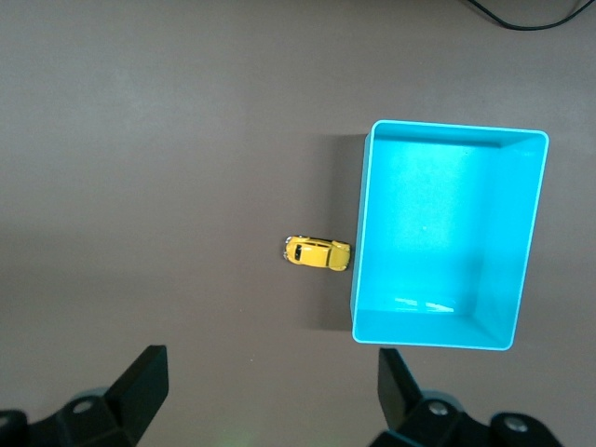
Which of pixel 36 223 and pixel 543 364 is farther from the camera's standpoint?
pixel 543 364

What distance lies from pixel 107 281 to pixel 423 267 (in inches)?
21.79

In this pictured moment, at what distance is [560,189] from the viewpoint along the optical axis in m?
0.60

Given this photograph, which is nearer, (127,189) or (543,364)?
(127,189)

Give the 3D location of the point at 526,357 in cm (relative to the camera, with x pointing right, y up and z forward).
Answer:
(41.4, -24.2, 65.2)

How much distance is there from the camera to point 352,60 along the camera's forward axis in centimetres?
56.6

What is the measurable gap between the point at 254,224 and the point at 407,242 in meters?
0.26

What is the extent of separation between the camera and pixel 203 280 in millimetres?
629

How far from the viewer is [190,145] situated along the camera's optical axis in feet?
1.93

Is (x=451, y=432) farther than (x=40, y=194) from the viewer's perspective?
No

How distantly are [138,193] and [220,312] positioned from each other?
24.8cm

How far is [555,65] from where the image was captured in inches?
22.27

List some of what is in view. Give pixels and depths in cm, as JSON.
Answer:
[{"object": "bin", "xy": [447, 224], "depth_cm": 61.3}, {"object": "car", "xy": [317, 254], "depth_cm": 58.4}]

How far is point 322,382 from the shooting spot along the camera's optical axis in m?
0.66

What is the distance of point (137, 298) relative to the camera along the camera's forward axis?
63.5 centimetres

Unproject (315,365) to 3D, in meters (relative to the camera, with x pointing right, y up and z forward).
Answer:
(0.027, -0.257, 0.657)

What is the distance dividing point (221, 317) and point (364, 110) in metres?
0.43

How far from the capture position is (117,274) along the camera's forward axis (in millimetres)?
627
